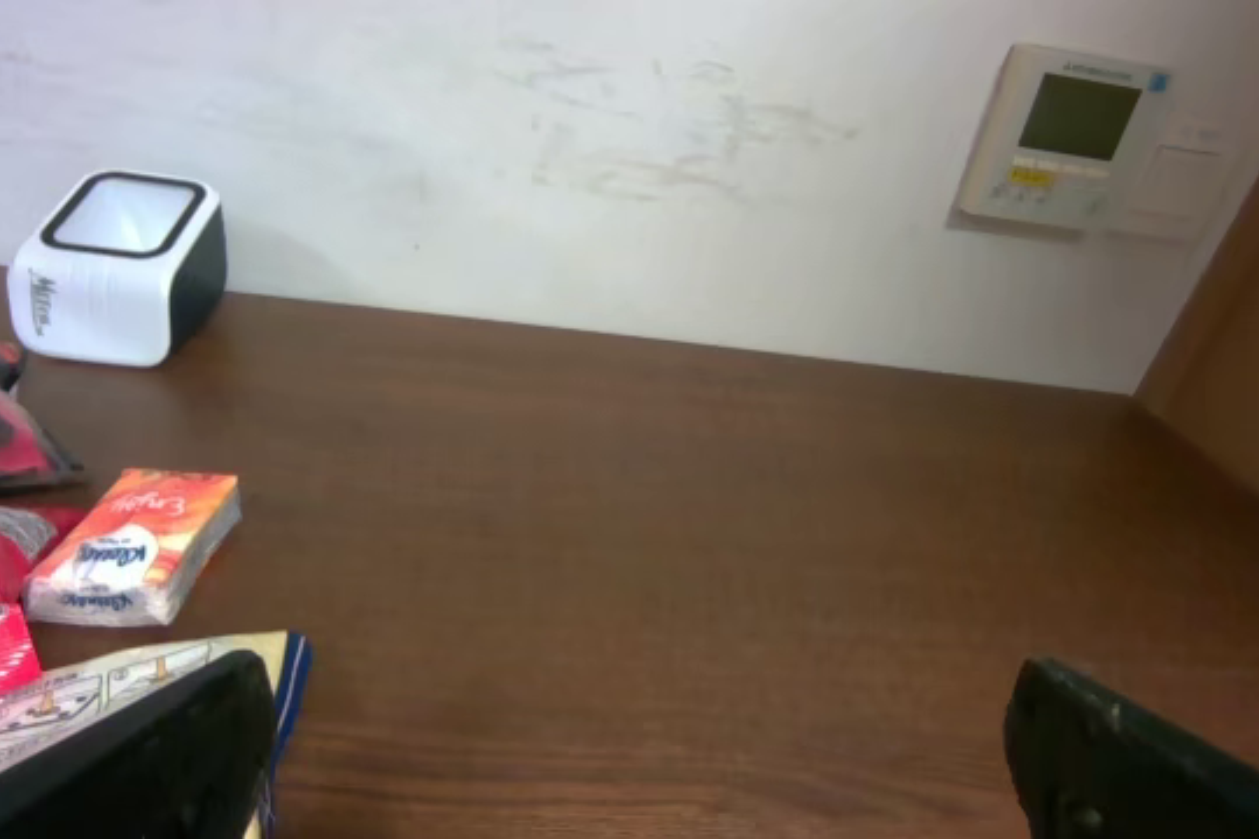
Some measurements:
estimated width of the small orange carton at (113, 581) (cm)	8
